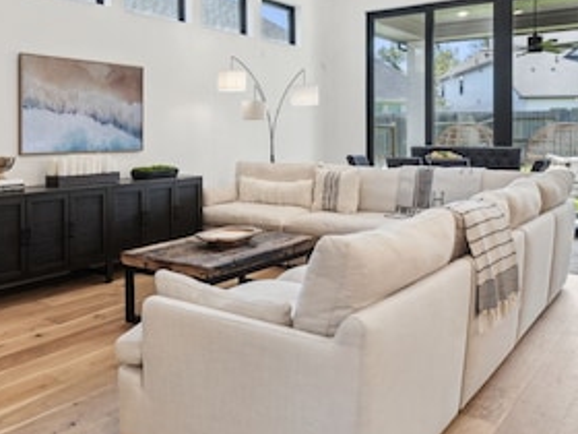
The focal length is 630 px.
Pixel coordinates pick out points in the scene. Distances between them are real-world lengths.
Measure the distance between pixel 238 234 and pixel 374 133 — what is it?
5.12 metres

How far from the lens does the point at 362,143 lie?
29.6 feet

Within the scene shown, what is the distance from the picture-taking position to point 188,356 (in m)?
2.23

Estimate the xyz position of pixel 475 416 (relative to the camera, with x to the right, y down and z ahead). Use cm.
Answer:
(76, 83, 308)

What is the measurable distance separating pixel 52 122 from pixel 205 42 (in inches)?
93.4

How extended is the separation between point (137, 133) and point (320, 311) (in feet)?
13.7

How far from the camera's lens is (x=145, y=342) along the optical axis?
233 centimetres

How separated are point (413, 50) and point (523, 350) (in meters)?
5.61

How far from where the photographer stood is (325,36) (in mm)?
8971

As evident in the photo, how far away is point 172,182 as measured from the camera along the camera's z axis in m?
5.56

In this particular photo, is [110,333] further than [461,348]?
Yes

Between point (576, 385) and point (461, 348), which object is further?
point (576, 385)

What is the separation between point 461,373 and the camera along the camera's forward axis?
2948mm

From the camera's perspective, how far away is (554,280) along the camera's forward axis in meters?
4.89

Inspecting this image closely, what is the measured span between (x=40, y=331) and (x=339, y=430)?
2.35 meters

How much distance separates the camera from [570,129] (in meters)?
7.97

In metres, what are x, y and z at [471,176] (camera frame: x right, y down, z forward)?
(1.56, -0.40, 6.07)

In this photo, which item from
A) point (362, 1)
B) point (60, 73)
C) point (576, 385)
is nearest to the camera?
point (576, 385)

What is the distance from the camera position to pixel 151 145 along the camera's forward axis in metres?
6.04

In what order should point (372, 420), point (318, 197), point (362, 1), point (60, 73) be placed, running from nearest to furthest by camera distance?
point (372, 420) < point (60, 73) < point (318, 197) < point (362, 1)

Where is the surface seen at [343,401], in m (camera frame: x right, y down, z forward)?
(0.14, 0.52, 1.98)

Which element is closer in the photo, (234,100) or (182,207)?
(182,207)

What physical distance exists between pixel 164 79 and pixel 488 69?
428cm
